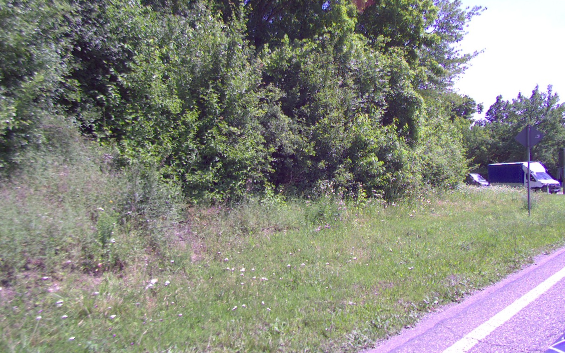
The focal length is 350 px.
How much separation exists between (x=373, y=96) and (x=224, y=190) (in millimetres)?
7269

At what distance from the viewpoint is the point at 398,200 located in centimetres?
1033

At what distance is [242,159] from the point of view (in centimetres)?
732

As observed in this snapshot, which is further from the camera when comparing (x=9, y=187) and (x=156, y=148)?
(x=156, y=148)

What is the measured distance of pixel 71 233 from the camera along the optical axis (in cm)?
460

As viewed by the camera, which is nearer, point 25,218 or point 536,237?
point 25,218

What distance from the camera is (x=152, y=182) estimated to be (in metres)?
5.65

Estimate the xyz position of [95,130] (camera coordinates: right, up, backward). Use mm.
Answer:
(-3941, 940, -7384)

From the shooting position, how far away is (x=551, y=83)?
55950 millimetres

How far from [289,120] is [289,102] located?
2.92ft

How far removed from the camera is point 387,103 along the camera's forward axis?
44.0 ft

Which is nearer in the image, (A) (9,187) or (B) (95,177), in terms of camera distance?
(A) (9,187)

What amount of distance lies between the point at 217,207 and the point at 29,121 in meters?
3.24

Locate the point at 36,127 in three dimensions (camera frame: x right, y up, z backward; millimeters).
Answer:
(-3841, 732, -5443)

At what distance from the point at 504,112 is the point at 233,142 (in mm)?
78603

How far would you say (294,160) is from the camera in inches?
379

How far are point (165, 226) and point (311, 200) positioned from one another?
4581mm

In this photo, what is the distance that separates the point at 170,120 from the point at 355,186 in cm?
630

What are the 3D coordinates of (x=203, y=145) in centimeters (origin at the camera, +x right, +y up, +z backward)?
(-154, 57, -685)

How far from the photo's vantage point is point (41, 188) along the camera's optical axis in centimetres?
501

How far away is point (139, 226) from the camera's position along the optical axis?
550 cm

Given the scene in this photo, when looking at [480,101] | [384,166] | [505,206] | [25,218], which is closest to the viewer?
[25,218]

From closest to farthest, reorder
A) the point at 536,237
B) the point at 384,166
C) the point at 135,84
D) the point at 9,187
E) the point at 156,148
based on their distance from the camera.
the point at 9,187
the point at 156,148
the point at 135,84
the point at 536,237
the point at 384,166
